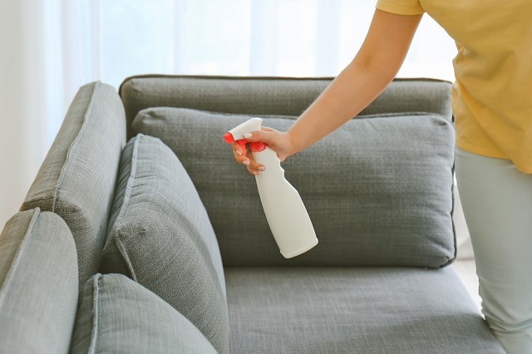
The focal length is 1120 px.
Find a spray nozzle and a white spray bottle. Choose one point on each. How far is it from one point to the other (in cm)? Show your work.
Spray nozzle: pixel (243, 130), depth ≈ 202.4 cm
White spray bottle: pixel (277, 196), depth ≈ 208.6 cm
Difference across the image ≈ 13.4 cm
Depth difference = 208.6 − 202.4 = 6.2 cm
Straight-line distance = √(difference across the image² + depth difference²) = √(13.4² + 6.2²) = 14.8 cm
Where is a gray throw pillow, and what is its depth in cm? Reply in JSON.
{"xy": [334, 184], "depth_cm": 244.1}
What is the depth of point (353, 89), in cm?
216.5
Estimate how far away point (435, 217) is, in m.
2.464
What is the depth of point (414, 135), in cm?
249.6
